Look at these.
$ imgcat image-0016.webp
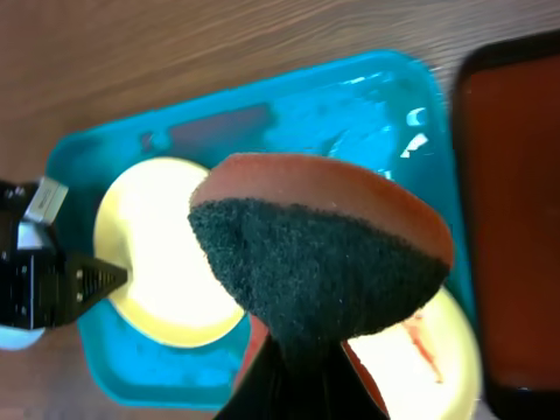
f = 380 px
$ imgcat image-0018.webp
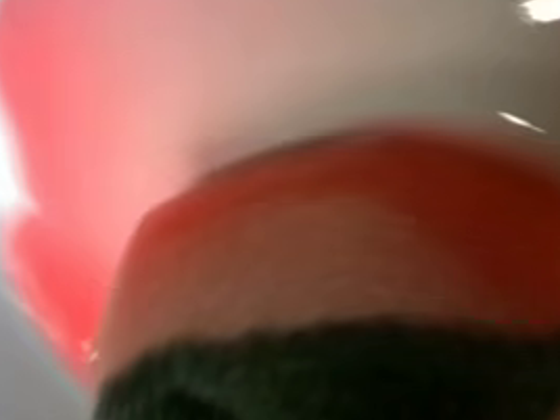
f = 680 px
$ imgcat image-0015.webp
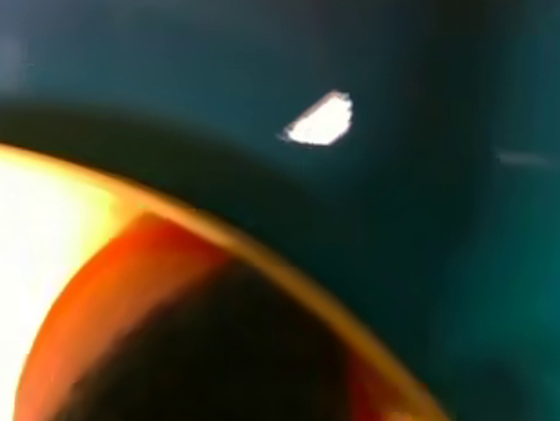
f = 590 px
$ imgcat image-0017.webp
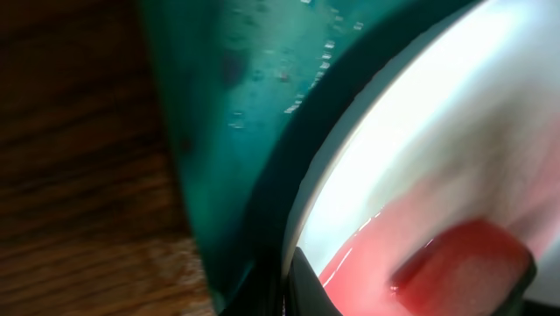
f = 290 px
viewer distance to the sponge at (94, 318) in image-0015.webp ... 3.9 inches
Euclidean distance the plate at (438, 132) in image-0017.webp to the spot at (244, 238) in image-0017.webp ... 3.0 inches
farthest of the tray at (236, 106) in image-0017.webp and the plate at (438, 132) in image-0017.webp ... The plate
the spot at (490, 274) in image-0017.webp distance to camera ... 4.6 inches
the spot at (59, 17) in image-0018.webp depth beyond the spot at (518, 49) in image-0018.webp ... 0.9 inches
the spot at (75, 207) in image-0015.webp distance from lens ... 3.8 inches
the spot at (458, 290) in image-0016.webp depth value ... 11.5 inches
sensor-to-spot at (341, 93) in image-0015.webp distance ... 3.4 inches
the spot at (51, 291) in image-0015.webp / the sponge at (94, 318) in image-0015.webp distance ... 0.4 inches
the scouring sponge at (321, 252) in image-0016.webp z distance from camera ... 2.8 inches
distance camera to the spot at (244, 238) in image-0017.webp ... 3.7 inches
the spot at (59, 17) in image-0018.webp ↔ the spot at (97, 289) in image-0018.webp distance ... 1.7 inches
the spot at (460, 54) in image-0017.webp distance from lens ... 3.4 inches
